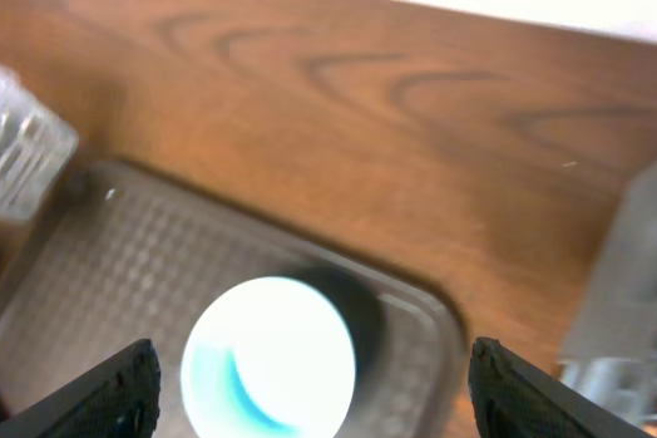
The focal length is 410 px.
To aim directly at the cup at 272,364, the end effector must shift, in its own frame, down.
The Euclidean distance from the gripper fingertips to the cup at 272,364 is 237 millimetres.
